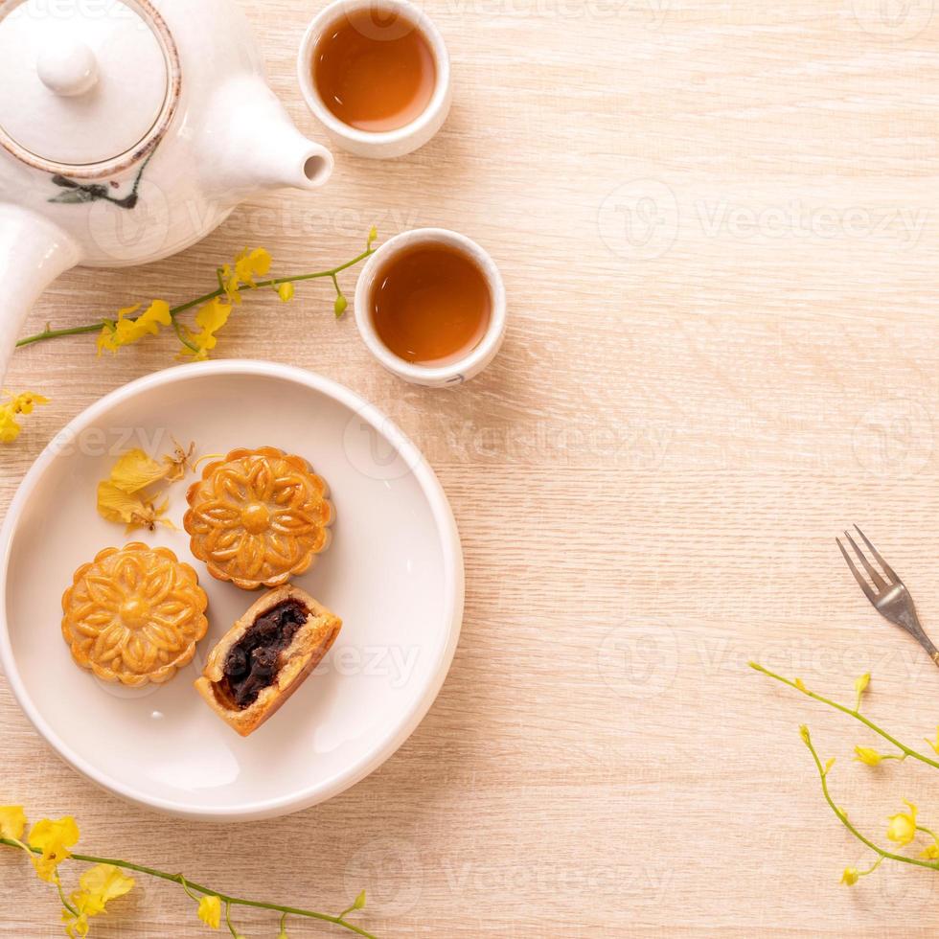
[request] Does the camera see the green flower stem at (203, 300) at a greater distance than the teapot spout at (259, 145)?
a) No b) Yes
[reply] b
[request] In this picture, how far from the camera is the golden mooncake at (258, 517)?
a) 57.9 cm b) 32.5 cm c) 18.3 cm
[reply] a
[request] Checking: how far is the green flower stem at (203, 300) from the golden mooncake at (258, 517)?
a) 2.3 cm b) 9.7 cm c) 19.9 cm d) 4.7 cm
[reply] b
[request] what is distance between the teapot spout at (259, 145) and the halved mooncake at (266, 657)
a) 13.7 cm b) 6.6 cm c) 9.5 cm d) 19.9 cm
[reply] d
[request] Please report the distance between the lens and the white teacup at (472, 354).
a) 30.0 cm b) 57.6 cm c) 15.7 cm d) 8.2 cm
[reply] b
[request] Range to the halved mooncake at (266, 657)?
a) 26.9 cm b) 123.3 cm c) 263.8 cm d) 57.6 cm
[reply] d
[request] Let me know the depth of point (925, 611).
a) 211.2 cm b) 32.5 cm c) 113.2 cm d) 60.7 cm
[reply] d
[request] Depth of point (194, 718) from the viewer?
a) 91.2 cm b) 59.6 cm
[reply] b
